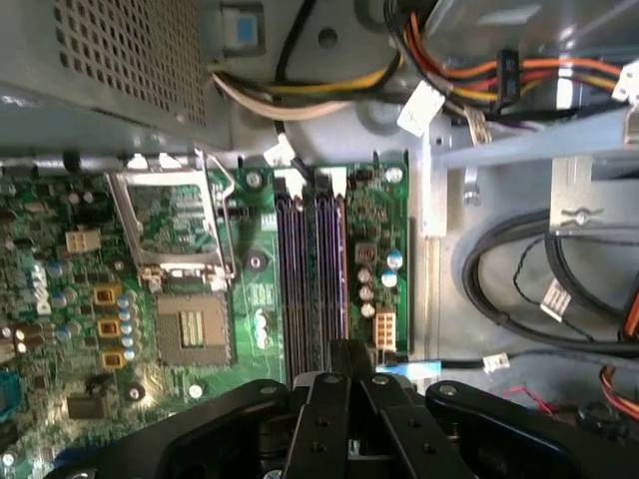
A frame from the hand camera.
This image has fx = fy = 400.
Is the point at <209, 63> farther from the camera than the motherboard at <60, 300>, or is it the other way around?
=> The motherboard at <60, 300>.
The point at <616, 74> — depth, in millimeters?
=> 170mm.
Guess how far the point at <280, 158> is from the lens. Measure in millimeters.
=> 206mm.
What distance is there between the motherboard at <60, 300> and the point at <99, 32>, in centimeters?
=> 16.4cm.
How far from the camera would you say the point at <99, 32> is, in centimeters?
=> 9.2cm.
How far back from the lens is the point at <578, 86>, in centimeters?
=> 19.4cm.
